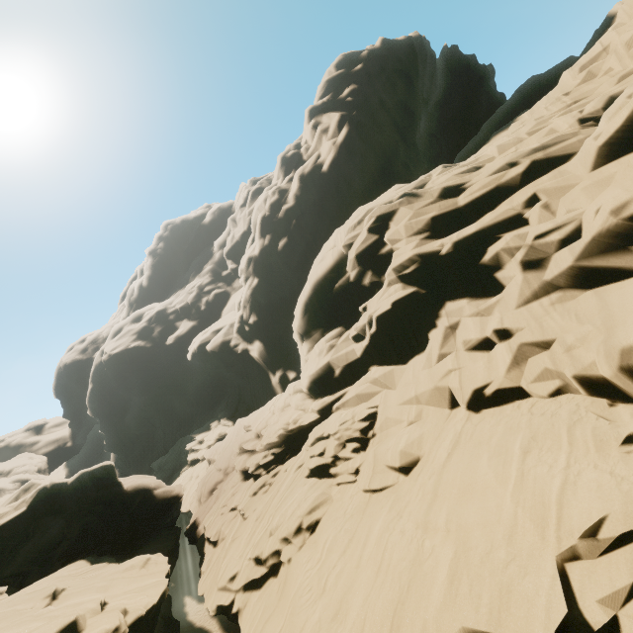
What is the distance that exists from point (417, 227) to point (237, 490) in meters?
19.2

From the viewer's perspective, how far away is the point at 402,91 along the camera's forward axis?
39531 millimetres

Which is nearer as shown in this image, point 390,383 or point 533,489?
point 533,489

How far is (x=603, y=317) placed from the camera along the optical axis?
8320 millimetres

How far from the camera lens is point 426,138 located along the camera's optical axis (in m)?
44.0

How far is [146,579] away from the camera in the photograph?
43.8 ft

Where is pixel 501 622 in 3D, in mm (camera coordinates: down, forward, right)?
(4946, 5113, 2996)

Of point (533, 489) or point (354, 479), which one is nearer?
point (533, 489)

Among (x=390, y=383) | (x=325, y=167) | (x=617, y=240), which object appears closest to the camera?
(x=617, y=240)

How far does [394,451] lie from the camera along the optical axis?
40.0 feet

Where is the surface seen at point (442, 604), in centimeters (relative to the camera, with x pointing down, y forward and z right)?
(559, 614, 245)

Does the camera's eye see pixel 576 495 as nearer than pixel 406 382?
Yes

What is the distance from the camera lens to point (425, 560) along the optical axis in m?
7.52

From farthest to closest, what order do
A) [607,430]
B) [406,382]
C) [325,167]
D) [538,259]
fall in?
[325,167] → [406,382] → [538,259] → [607,430]

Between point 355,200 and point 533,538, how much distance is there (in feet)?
116

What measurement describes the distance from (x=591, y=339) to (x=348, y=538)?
9.66 m

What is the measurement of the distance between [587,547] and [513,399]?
572 cm

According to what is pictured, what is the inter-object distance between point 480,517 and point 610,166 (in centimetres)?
1143

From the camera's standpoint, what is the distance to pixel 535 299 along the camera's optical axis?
10977 millimetres

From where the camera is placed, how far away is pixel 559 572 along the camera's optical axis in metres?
5.20

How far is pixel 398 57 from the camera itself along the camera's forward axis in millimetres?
39938

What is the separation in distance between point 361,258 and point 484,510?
1423 centimetres

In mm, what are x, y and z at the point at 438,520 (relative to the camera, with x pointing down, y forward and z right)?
(5329, 8258, 3187)
